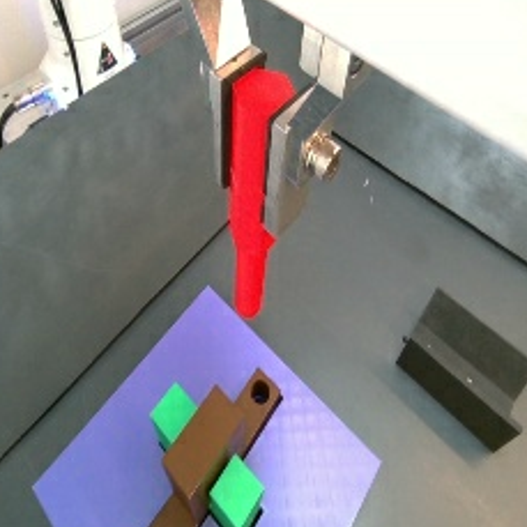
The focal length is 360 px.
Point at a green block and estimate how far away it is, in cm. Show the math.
Position in the image: (235, 495)
Edges: (215, 487), (256, 513)
Span in pixels = √((256 − 215)² + (513 − 487)²) = 49 px
Real span ≈ 3.5 cm
Distance = focal length × real span ÷ span in pixels = 360 × 3.5 ÷ 49 = 25.7 cm
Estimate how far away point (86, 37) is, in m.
0.530
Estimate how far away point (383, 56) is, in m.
0.069
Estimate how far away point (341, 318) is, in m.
0.475
